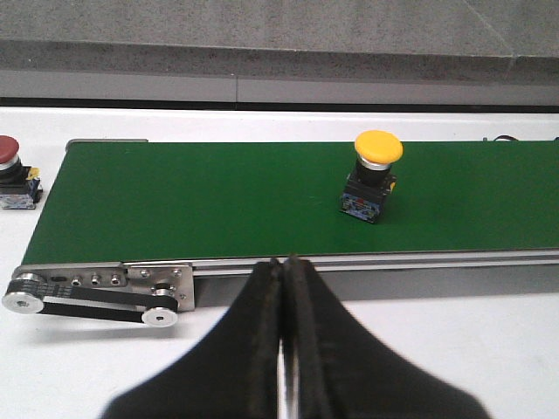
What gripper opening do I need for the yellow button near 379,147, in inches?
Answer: 1.5 in.
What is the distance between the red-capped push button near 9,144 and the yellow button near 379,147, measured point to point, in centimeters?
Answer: 34.4 cm.
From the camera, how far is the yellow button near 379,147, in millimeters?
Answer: 335 mm.
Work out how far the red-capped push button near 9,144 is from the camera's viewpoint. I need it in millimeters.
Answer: 410 mm.
